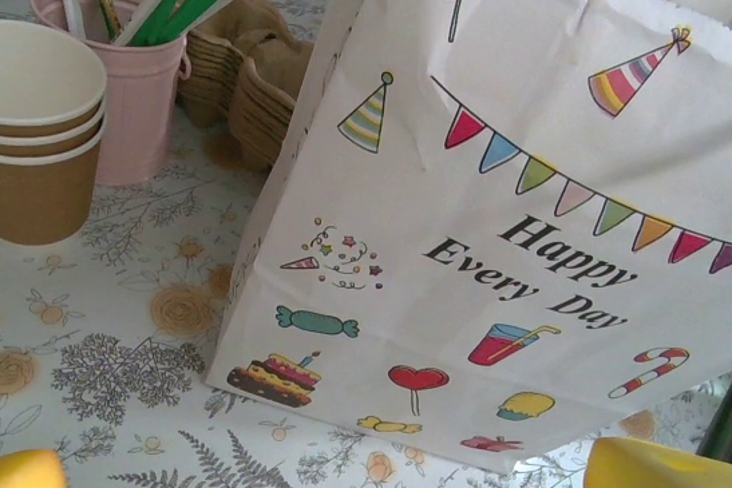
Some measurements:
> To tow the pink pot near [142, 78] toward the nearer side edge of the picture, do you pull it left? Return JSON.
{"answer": "yes"}
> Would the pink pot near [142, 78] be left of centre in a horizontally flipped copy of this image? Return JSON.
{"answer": "no"}
